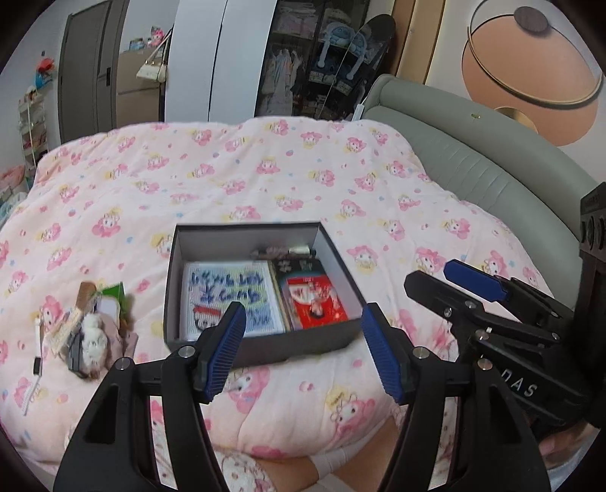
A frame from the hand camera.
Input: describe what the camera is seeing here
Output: A gripper is over a bed with an open box of flat packs on it, a small pile of items to the left, and a wardrobe in the background.
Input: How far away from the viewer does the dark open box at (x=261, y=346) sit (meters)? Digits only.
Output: 0.291
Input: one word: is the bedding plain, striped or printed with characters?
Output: Characters
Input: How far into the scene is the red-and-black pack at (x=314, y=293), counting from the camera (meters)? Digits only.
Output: 0.420
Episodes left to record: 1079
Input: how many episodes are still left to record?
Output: 1079 episodes
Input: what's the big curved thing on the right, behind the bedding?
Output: It's a padded grey-green headboard.
